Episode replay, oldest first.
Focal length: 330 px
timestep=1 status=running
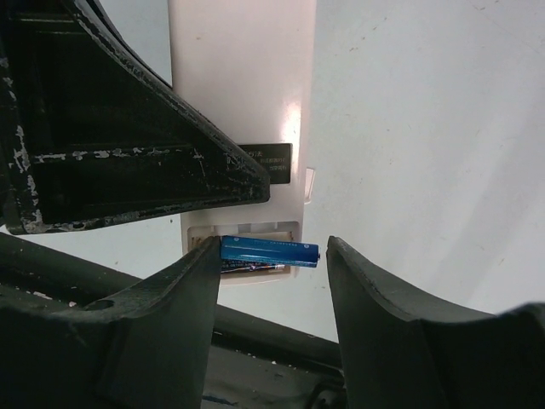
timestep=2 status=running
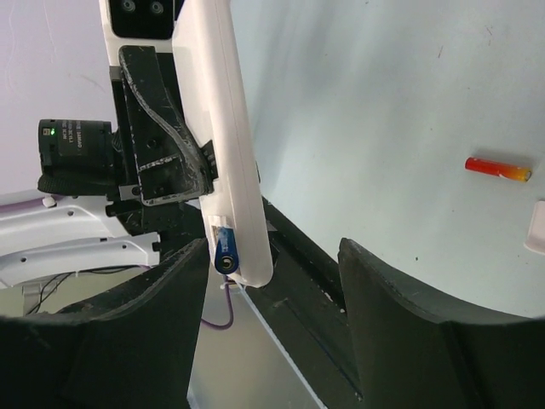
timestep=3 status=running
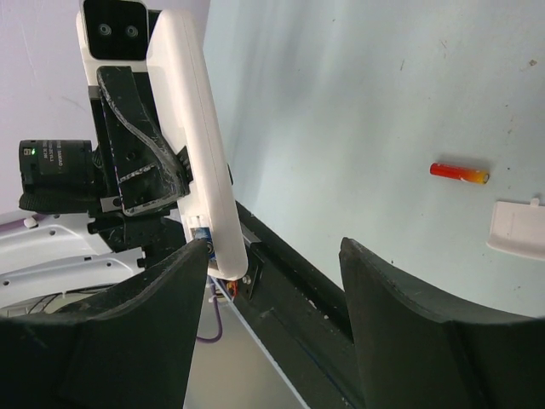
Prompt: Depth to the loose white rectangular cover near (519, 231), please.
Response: Approx. 0.233 meters

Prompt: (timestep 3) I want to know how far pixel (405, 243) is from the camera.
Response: Approx. 0.306 meters

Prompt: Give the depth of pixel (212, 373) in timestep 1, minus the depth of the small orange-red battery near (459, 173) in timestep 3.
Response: 0.092 meters

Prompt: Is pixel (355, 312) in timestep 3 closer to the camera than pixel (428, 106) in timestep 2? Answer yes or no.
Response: Yes

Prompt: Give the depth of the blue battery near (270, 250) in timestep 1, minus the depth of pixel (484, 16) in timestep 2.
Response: -0.113 meters

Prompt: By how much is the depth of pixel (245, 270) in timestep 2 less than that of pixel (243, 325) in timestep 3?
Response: 0.390 meters

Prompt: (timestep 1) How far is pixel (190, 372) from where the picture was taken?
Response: Approx. 0.096 meters

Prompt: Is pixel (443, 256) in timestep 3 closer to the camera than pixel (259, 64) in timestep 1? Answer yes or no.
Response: No

